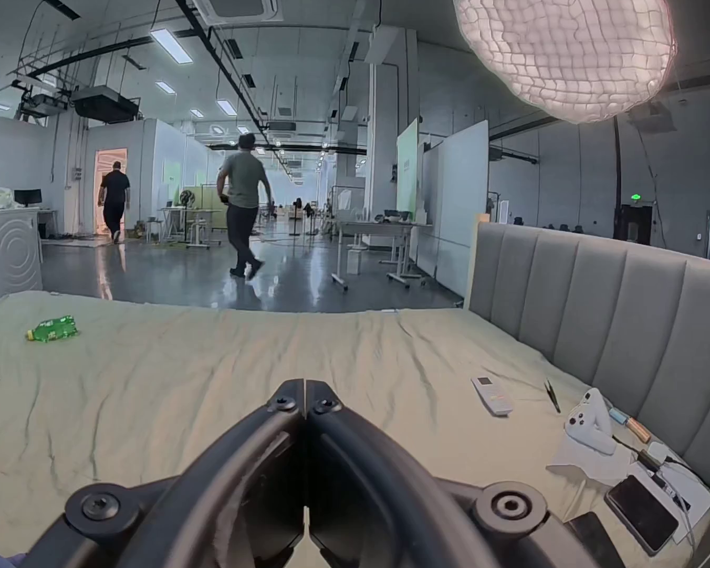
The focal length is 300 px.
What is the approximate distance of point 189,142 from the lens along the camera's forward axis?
6.230 metres

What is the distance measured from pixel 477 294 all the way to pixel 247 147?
3.022 m

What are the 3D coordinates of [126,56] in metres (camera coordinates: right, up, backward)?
(-4.918, 5.041, -3.885)

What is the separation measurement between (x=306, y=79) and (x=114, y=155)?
5313 mm

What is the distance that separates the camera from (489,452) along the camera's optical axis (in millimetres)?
432

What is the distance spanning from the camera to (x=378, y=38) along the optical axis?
332.9 cm

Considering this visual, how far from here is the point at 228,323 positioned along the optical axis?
87.7 cm

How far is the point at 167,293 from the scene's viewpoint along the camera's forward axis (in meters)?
2.580

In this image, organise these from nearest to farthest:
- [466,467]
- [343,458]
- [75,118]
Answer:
[343,458]
[466,467]
[75,118]

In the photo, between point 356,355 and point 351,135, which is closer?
point 356,355

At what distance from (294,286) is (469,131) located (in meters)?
2.517

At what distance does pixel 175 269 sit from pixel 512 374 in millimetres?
3997

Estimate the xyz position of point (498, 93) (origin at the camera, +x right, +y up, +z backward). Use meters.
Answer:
(4.063, 4.895, -6.391)

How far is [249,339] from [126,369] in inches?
13.57

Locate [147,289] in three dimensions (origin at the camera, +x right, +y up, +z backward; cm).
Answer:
(-215.4, -10.1, -261.6)

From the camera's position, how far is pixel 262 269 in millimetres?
3938

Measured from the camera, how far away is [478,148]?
255.4cm

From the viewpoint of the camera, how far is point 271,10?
2374mm

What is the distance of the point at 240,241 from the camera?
3303mm

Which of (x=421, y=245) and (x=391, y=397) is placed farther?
(x=421, y=245)

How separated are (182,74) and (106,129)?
2.407 meters

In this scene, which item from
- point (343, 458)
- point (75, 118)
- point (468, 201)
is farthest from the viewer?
point (75, 118)

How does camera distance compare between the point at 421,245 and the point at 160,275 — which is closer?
the point at 160,275
